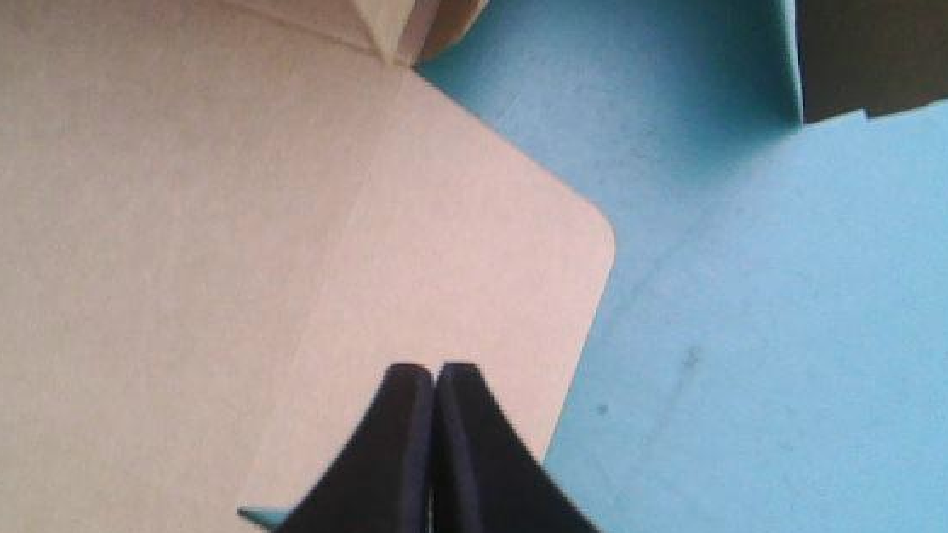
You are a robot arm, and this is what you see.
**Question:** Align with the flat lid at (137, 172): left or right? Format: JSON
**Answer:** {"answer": "left"}

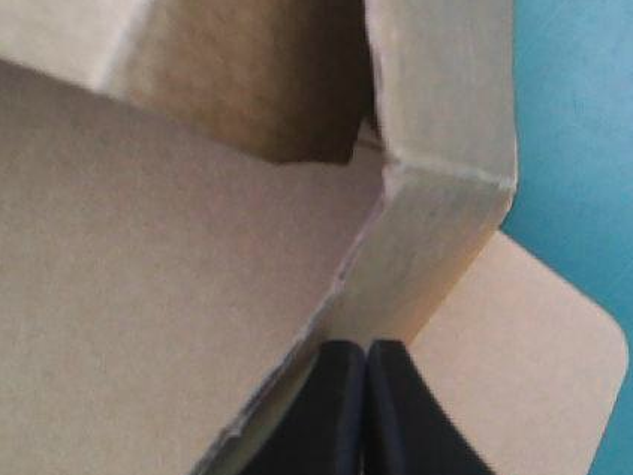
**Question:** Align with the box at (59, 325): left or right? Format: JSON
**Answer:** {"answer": "left"}

